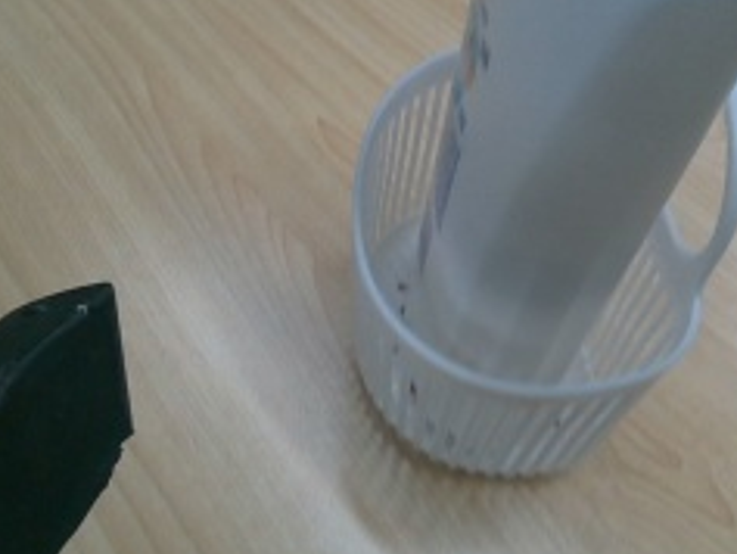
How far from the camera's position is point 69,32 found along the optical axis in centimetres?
38.0

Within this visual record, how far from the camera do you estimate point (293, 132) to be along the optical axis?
34.1cm

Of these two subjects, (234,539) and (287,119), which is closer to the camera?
(234,539)

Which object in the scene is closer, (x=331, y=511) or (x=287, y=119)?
(x=331, y=511)

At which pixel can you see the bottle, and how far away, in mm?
(607, 91), 118 mm

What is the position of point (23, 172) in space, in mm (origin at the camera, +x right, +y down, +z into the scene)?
(-161, -49, 320)

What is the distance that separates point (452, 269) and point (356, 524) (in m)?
0.102

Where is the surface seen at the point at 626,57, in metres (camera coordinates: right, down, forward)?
(0.043, -0.037, 0.110)

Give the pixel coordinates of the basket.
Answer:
[517, 371]

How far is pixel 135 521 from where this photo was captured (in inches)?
9.17

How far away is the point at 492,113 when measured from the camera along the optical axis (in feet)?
0.482

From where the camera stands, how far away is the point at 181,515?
23.5 centimetres

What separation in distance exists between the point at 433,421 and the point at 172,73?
24.9 centimetres

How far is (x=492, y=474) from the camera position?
9.52 inches

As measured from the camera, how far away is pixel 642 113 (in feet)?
0.389

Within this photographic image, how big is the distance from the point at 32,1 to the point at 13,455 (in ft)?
1.331

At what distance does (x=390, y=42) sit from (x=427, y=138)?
16.0 cm

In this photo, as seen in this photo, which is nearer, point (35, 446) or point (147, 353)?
point (35, 446)

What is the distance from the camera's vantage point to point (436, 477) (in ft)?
0.802
